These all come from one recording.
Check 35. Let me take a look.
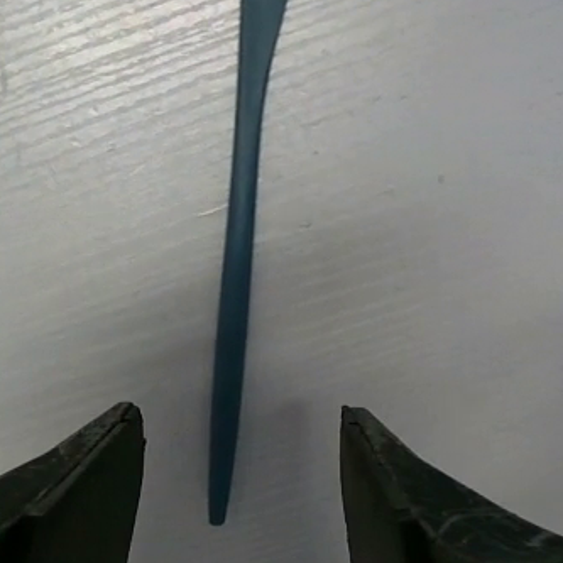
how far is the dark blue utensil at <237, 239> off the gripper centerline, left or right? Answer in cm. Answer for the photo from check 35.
Left 0.2 cm.

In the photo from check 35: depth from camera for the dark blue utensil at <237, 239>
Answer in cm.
~17.7 cm.

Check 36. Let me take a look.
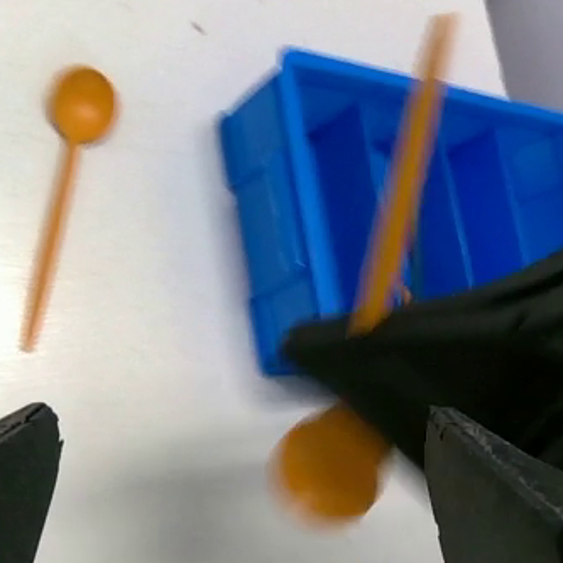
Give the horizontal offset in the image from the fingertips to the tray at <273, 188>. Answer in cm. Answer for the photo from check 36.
Right 1.0 cm.

